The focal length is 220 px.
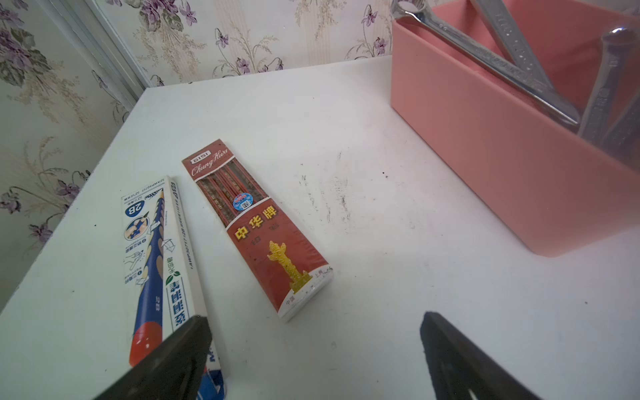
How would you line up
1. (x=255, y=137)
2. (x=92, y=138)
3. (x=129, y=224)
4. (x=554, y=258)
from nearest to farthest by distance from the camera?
(x=554, y=258)
(x=129, y=224)
(x=255, y=137)
(x=92, y=138)

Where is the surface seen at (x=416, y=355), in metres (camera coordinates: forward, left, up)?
(0.142, -0.064, -0.094)

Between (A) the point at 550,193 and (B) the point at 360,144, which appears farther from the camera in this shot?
(B) the point at 360,144

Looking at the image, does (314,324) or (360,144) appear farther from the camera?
(360,144)

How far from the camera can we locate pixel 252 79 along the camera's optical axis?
0.37 m

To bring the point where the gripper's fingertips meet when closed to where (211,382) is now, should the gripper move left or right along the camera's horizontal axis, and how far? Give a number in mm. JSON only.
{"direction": "left", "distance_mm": 62}

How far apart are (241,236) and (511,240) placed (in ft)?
0.71

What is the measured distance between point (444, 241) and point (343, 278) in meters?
0.09

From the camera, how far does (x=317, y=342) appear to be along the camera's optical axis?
0.495 ft

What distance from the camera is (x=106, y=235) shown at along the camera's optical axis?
0.734 feet

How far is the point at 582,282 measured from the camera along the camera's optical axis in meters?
0.15

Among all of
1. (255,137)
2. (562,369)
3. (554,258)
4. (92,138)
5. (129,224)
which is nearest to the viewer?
(562,369)

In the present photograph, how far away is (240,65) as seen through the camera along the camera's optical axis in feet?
1.28

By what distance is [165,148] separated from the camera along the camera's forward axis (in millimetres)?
290

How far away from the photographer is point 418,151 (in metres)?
0.24

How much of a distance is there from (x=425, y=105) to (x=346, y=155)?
0.09 meters

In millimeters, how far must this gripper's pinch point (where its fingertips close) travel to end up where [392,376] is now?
82

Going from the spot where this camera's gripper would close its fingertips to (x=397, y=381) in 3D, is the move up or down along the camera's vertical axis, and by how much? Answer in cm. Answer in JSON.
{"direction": "down", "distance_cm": 5.4}

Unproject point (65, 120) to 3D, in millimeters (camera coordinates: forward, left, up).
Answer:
(297, 334, 95)

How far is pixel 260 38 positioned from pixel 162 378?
0.42m

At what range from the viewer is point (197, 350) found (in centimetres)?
8.7

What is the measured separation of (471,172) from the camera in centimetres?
19.5

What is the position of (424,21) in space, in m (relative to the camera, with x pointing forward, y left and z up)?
(0.213, -0.103, 0.157)

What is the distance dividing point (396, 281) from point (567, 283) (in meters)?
0.12

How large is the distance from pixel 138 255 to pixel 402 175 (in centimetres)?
24.6

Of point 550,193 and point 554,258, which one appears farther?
point 554,258

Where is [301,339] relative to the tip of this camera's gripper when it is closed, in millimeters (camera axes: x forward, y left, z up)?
(57, 11, -40)
